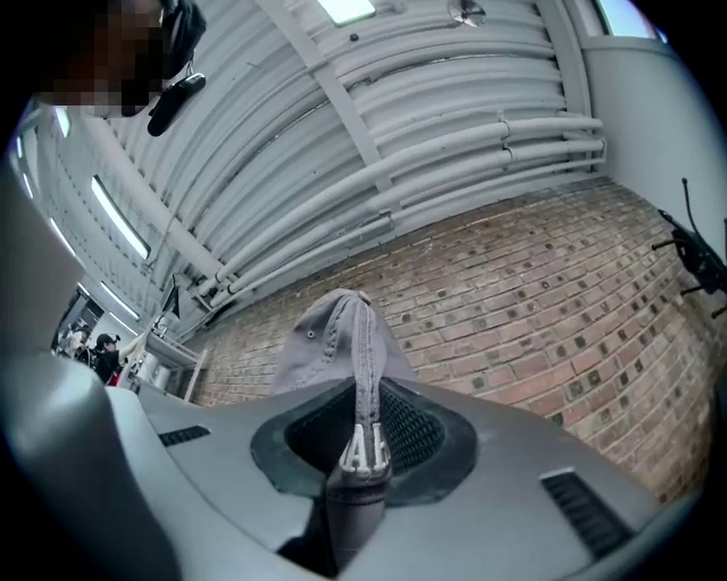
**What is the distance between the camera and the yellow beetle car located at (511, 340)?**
I can't find the yellow beetle car in this picture.

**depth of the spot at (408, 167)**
Around 96.0 cm.

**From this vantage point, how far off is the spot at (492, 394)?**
Estimated at 36.2 cm.

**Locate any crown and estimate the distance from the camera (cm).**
(331, 335), 13.5 cm

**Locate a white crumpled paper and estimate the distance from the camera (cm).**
I can't answer that: there isn't a white crumpled paper in the photo.

